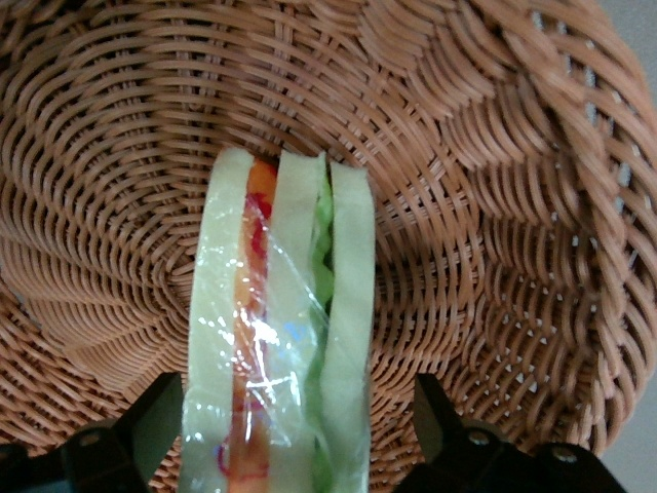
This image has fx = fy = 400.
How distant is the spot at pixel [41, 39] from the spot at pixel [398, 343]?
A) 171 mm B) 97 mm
A
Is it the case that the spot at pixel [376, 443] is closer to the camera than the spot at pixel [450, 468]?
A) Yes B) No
B
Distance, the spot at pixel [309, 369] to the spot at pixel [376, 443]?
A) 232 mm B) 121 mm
B
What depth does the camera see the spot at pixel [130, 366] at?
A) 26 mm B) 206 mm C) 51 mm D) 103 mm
B
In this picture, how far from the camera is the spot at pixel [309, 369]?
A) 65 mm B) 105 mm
B
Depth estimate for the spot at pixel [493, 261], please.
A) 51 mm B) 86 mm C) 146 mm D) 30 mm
C
